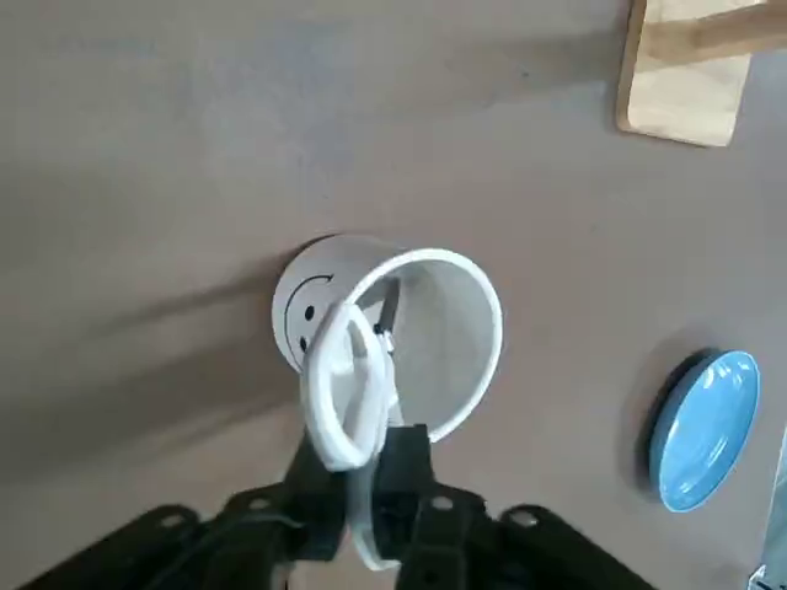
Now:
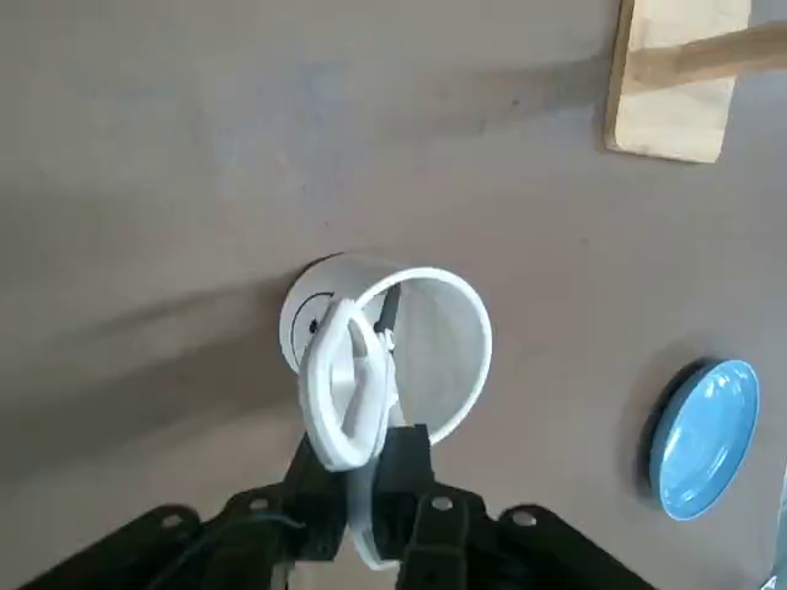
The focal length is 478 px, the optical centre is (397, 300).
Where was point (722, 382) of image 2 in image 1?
[723, 373]
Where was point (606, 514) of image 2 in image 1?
[605, 507]
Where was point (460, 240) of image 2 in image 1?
[465, 222]
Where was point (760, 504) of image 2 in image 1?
[754, 495]
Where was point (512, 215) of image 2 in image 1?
[519, 197]
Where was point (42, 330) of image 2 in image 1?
[8, 314]
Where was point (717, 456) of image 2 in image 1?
[716, 447]
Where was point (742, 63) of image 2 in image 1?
[760, 39]
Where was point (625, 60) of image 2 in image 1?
[640, 34]
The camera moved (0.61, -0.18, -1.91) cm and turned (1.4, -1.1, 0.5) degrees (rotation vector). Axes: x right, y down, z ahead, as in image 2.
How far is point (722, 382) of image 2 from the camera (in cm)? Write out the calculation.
In image 1: (723, 373)
Lens distortion: small
With the camera's turn undone = (723, 373) rotated by (-1.4, 1.1, -0.5) degrees = (739, 383)
Disparity in x = 739 - 722 = 17 px
Pixels from centre = 739 - 397 = 342 px
Depth = (focal length * move right - pixels from centre * move ahead) / disparity = (478 * 0.61 - 342 * (-1.91)) / 17 = (291.58 - (-653.22)) / 17 = 944.8 / 17 = 55.6 cm
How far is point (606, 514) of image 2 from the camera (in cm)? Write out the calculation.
In image 1: (605, 507)
Lens distortion: small
With the camera's turn undone = (605, 507) rotated by (-1.4, 1.1, -0.5) degrees = (620, 521)
Disparity in x = 620 - 606 = 14 px
Pixels from centre = 620 - 397 = 223 px
Depth = (focal length * move right - pixels from centre * move ahead) / disparity = (478 * 0.61 - 223 * (-1.91)) / 14 = (291.58 - (-425.93)) / 14 = 717.51 / 14 = 51.3 cm
